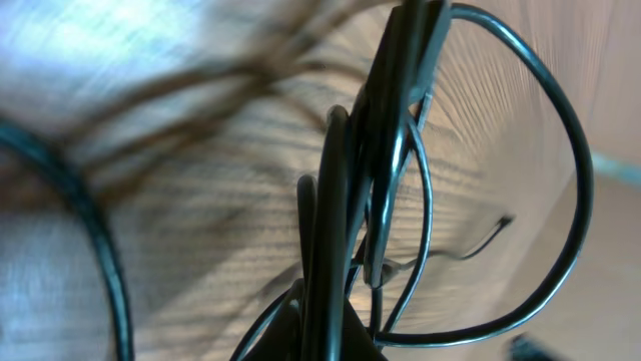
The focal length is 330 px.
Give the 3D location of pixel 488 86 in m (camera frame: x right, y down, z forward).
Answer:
(0.110, -0.062, 0.213)

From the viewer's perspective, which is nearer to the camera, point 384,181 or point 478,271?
point 384,181

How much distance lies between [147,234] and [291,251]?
0.205ft

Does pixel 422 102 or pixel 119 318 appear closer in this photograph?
pixel 119 318

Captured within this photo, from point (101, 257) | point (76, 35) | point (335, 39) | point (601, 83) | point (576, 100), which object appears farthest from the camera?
point (601, 83)

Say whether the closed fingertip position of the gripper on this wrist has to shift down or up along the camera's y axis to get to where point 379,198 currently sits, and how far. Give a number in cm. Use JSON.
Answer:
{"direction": "up", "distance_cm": 3.0}

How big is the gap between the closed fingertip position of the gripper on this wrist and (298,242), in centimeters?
4.6

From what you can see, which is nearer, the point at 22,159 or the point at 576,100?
the point at 22,159

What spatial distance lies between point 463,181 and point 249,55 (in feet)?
0.707

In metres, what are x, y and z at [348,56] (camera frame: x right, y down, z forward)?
(0.009, -0.044, 0.114)

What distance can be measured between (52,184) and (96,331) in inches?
1.88

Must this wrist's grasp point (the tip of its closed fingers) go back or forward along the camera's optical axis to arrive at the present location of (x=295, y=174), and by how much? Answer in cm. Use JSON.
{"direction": "forward", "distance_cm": 2.6}

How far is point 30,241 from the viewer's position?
0.071 metres

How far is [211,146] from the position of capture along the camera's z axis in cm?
9.3

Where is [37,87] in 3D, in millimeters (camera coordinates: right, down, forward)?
(-54, -18, 62)

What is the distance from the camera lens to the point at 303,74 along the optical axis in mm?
105

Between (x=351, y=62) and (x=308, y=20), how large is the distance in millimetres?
25

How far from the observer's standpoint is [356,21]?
0.110m

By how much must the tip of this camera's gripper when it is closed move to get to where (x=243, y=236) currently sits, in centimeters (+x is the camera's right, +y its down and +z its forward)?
(-2.7, -1.4, 2.1)

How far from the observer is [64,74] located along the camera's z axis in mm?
64

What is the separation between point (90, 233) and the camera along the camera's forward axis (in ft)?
0.260

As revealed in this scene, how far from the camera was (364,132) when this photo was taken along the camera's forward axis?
8.0 centimetres

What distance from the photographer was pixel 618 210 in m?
0.776

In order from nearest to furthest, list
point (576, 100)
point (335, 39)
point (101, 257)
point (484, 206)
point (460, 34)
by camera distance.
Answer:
point (101, 257), point (335, 39), point (460, 34), point (484, 206), point (576, 100)

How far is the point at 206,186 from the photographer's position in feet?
0.318

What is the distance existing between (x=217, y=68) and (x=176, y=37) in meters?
0.012

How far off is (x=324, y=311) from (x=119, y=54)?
0.068 metres
